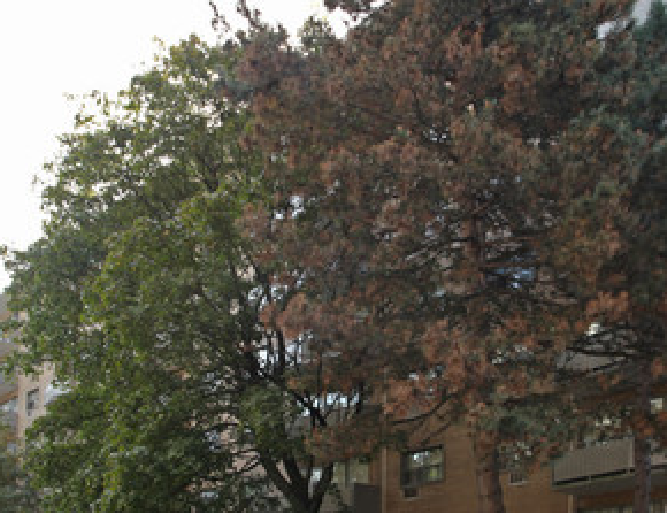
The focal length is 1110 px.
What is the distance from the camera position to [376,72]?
1589 centimetres

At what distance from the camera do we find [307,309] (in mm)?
16233

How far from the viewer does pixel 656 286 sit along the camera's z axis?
15.3m

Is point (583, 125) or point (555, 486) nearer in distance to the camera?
point (583, 125)

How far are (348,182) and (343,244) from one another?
93 cm

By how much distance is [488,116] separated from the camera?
14775 millimetres

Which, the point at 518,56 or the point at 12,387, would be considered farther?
the point at 12,387

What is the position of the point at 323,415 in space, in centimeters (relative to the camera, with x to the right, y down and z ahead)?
(-21, 322, 2282)

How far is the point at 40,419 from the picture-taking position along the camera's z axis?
87.9 feet

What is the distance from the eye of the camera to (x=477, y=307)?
16.5 meters

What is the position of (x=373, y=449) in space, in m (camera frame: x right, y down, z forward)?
(0.69, 3.29, 19.12)

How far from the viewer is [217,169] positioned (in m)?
24.6

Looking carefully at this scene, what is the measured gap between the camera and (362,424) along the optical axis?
17937 mm

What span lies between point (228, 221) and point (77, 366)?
5.29 meters

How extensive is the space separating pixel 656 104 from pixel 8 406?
5172cm

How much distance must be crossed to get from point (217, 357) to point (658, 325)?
32.4ft

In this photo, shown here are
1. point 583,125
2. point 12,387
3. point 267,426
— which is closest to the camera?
point 583,125

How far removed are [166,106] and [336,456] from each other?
10139 mm

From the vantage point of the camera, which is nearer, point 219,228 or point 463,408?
point 463,408

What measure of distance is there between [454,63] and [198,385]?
9834 millimetres

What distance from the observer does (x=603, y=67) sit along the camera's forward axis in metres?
16.3

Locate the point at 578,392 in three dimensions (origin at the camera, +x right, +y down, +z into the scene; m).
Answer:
(3.85, 2.13, 17.52)

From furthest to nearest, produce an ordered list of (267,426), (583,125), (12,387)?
(12,387), (267,426), (583,125)
